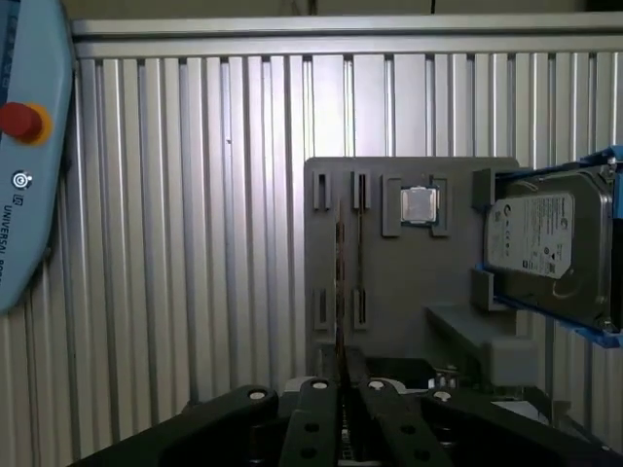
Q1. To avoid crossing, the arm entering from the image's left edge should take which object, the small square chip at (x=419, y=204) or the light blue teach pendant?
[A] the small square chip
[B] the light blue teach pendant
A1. B

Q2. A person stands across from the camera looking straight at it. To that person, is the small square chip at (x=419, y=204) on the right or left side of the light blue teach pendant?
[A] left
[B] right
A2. A

